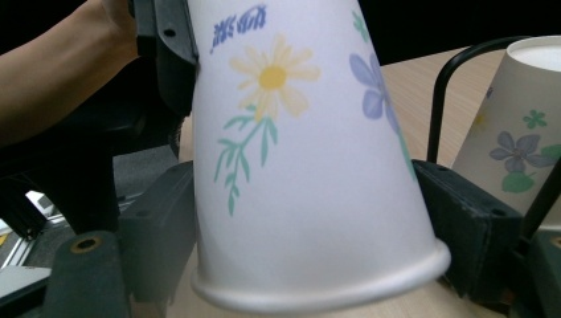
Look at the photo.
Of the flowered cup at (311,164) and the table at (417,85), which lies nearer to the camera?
The flowered cup, I think.
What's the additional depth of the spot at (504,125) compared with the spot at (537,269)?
Roughly 8.0 centimetres farther from the camera.
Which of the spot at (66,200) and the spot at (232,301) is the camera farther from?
The spot at (66,200), it's more distant.
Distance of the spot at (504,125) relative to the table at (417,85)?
About 31.0 centimetres, straight-line.
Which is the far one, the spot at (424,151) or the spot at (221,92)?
The spot at (424,151) is more distant.
